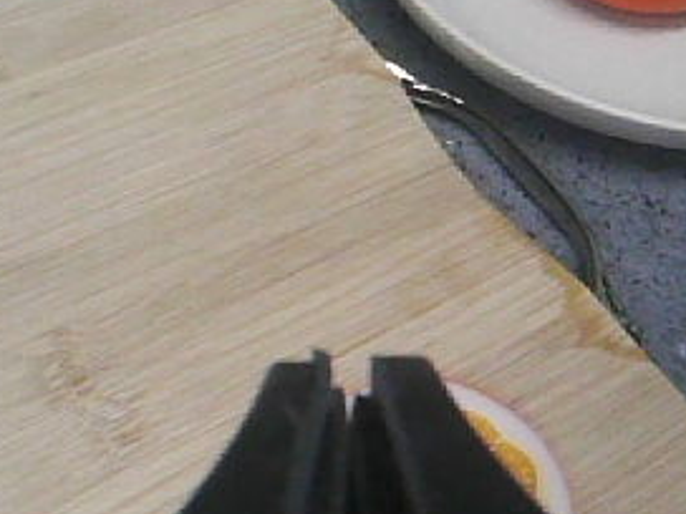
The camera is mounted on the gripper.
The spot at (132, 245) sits 295 millimeters from the camera.
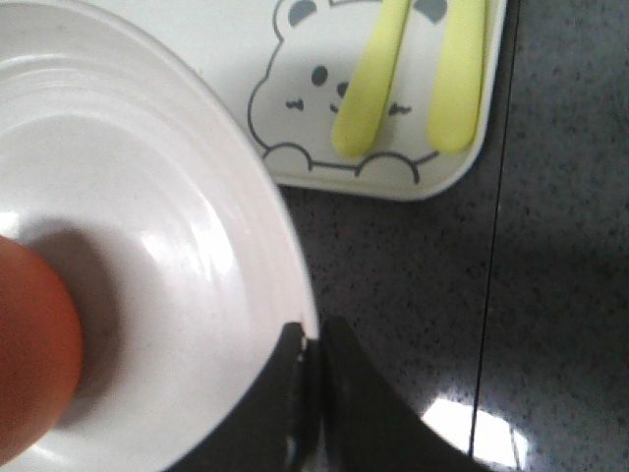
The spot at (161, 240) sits 140 millimeters from the camera.
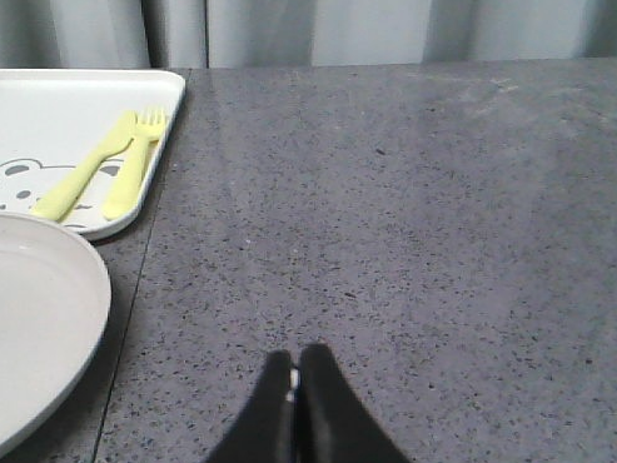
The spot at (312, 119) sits 548 millimeters from the camera.
